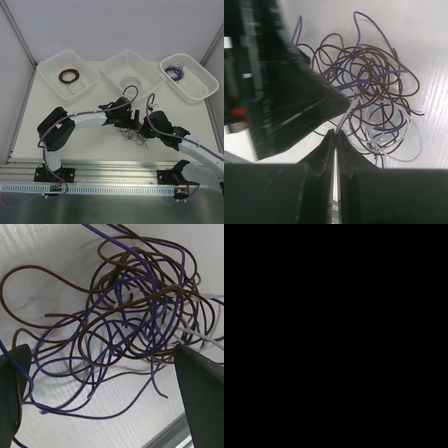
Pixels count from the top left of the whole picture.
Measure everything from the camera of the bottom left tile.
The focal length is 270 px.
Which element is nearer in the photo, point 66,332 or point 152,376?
point 66,332

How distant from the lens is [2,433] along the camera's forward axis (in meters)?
0.110

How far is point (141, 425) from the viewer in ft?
0.852

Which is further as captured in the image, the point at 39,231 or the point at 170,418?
the point at 170,418

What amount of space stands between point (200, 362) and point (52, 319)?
99 mm

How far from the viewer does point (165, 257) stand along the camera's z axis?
0.599ft

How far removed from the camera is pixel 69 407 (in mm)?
207

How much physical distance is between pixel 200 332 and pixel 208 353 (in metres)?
0.032

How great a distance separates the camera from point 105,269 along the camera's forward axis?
17.6 cm

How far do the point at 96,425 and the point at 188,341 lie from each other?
109 mm

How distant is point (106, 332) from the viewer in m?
0.196

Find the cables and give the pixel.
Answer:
(136, 316)

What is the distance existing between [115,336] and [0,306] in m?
0.085

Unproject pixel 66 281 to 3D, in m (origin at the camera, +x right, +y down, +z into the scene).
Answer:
(-0.030, -0.034, 0.166)

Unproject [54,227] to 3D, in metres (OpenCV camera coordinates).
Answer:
(-0.034, -0.063, 0.150)

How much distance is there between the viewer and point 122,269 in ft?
0.553

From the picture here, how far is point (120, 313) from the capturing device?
194 mm

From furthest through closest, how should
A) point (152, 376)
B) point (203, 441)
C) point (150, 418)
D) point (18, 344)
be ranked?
point (150, 418) → point (152, 376) → point (18, 344) → point (203, 441)
